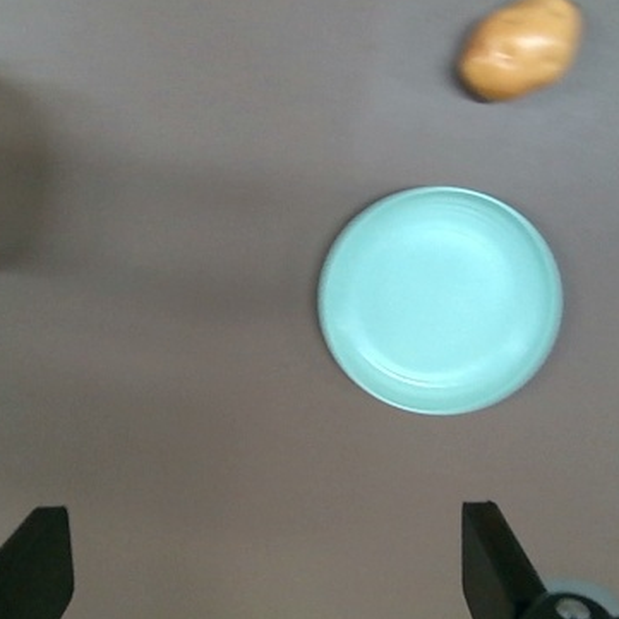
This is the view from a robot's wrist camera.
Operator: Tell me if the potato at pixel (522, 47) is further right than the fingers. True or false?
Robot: true
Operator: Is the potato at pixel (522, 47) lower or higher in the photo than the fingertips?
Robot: higher
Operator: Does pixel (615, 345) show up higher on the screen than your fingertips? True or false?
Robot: true
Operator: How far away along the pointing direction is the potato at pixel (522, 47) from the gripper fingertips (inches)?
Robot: 14
